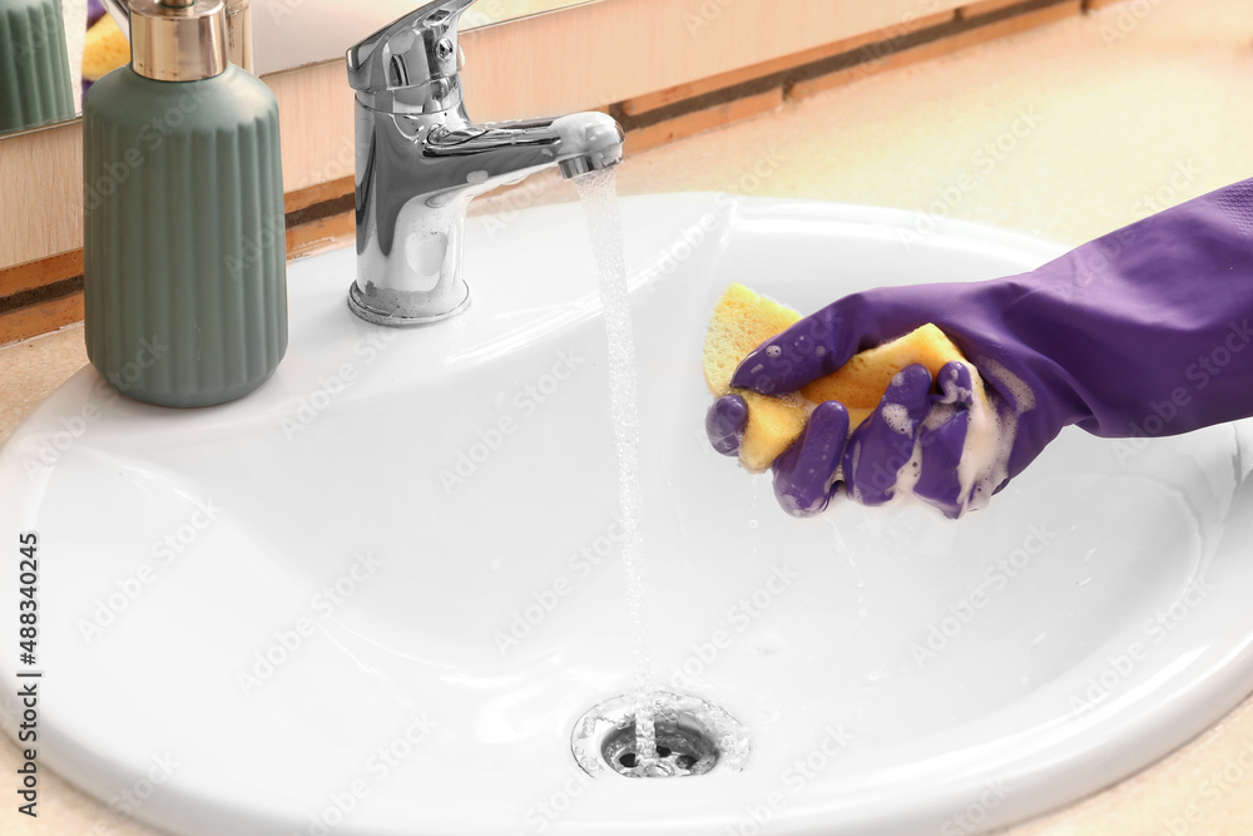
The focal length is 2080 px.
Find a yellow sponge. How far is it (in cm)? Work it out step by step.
Location: (792, 410)
Edges: (704, 372), (962, 357)
Apparent span = √((962 - 704)² + (372 - 357)²) = 258 px
Actual span ≈ 9.3 cm
Distance = focal length × actual span / apparent span = 2080 × 9.3 / 258 = 75.0 cm
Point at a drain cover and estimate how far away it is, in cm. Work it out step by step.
Location: (675, 738)
Edges: (571, 738), (747, 738)
Apparent span = 747 - 571 = 176 px
Actual span ≈ 6.6 cm
Distance = focal length × actual span / apparent span = 2080 × 6.6 / 176 = 78.0 cm
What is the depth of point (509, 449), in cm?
82.5
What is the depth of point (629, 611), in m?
0.84
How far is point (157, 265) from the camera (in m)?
0.72
